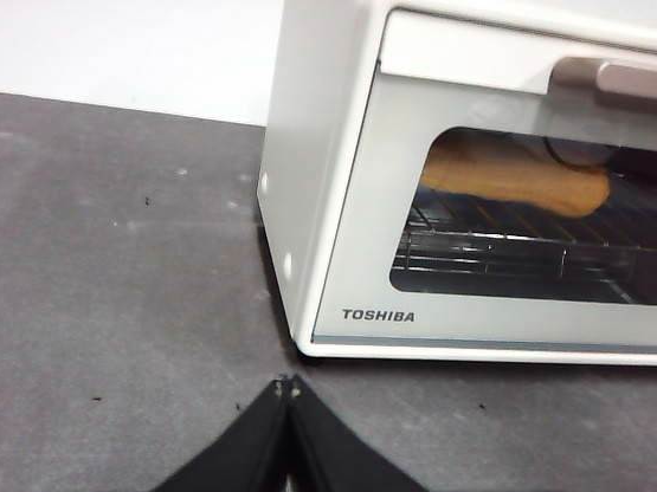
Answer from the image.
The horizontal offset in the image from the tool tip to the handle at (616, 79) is 12.2 centimetres to the right.
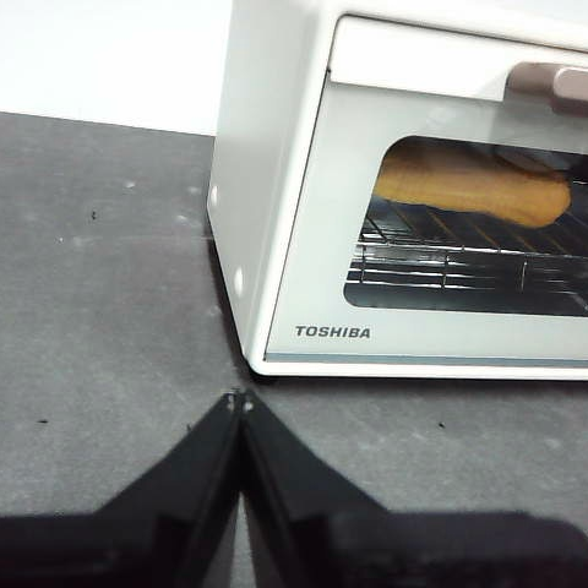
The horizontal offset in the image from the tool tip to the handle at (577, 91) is 12.2 centimetres to the right.
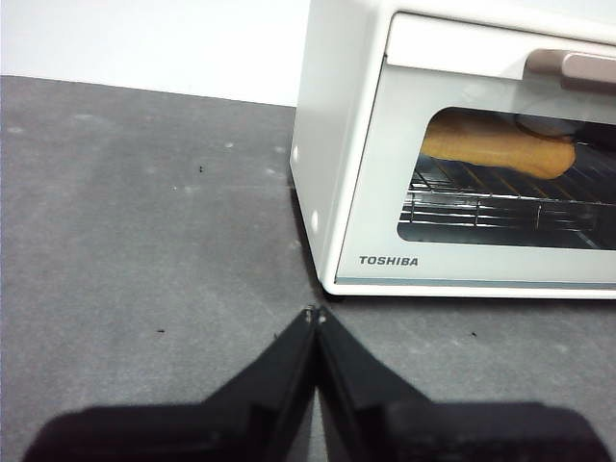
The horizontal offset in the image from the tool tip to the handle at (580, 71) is 12.2 centimetres to the right.
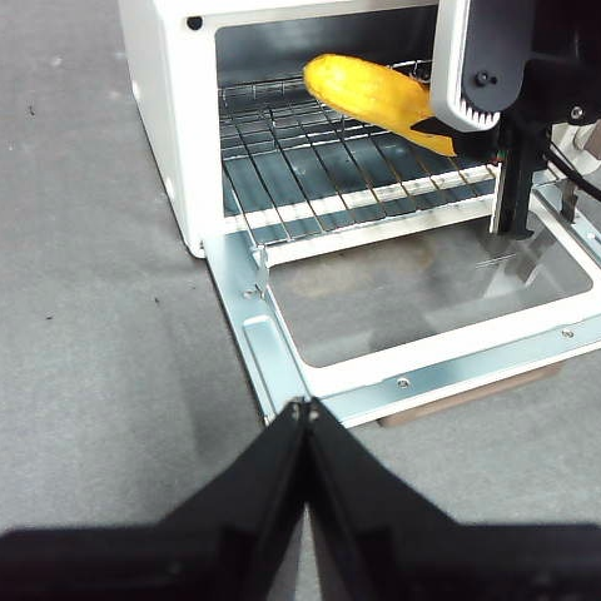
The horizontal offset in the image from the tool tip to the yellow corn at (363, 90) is 3.3 centimetres to the right.
